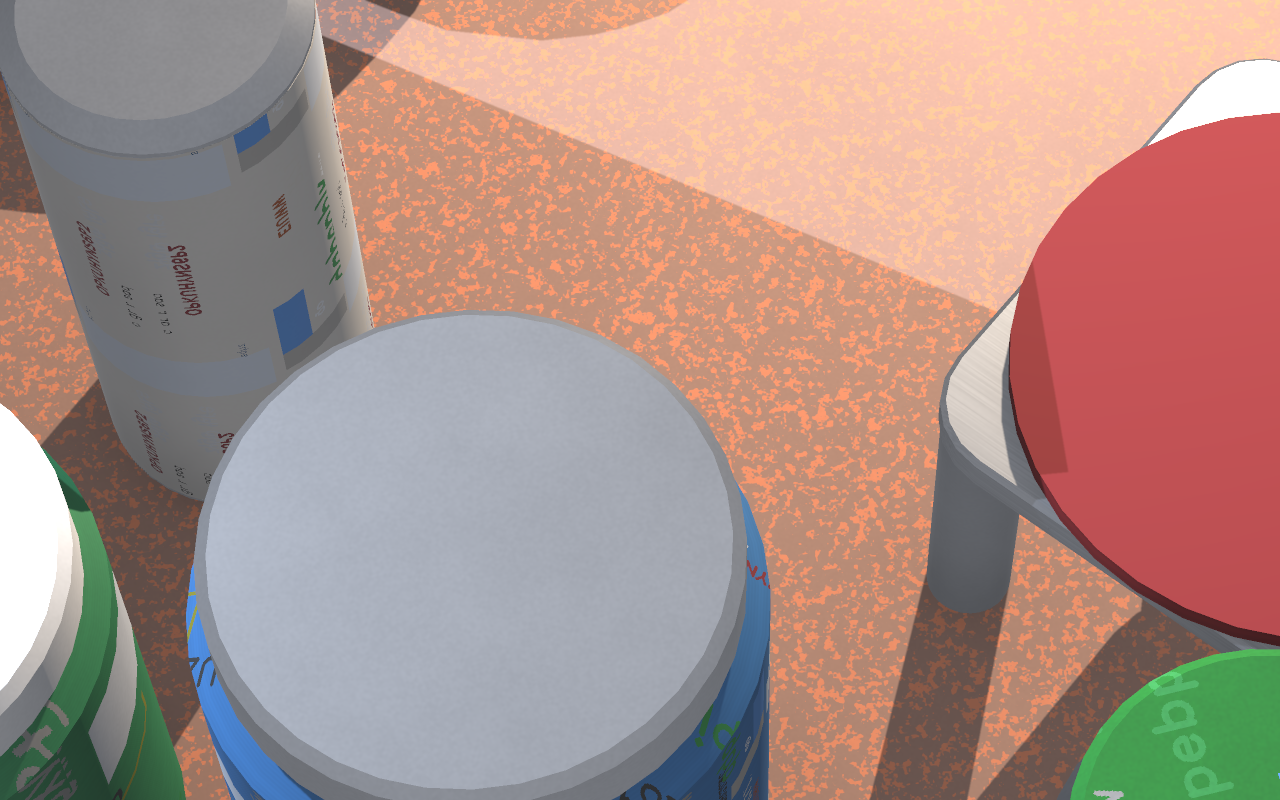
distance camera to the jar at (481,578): 21.3 inches.
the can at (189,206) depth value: 24.4 inches.
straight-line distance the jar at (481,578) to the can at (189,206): 4.3 inches.
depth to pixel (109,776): 24.3 inches.
